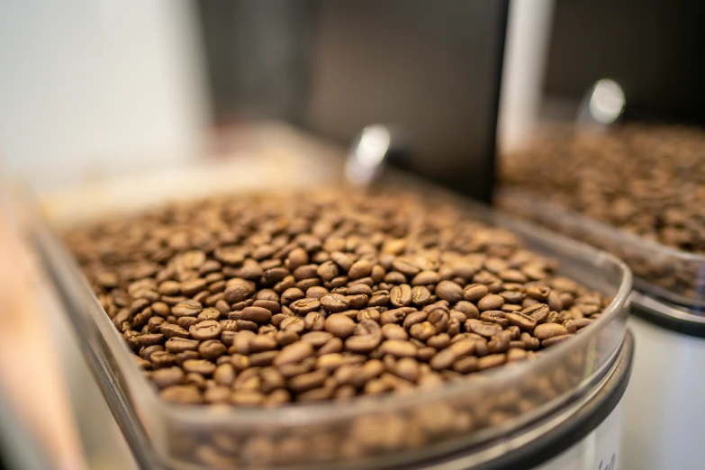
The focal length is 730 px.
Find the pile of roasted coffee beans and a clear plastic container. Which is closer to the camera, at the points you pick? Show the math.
Pile of roasted coffee beans: at (322, 296), depth ~ 28.6 cm
Clear plastic container: at (327, 423), depth ~ 22.0 cm
Depths: 22.0 < 28.6
Answer: clear plastic container
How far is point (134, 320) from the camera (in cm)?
29.8
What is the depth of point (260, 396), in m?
0.241
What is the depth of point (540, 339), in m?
0.267
